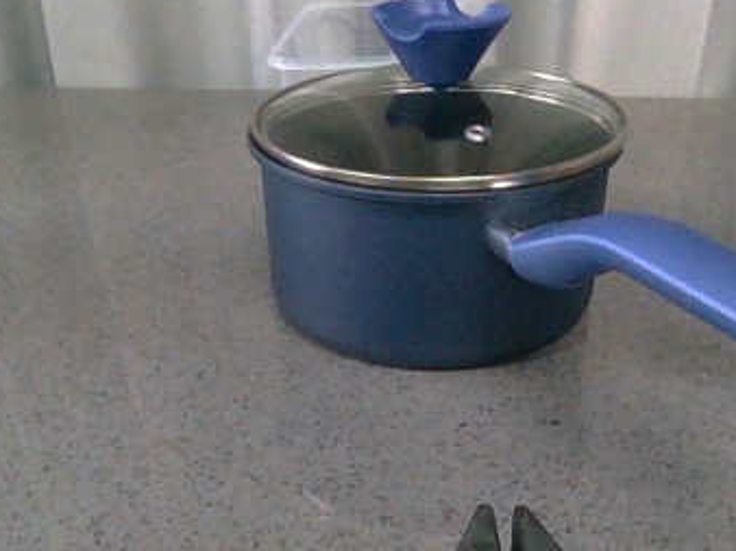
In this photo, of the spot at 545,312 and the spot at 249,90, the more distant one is the spot at 249,90.
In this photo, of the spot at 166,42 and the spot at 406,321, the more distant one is the spot at 166,42.
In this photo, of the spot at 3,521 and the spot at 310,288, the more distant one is the spot at 310,288.
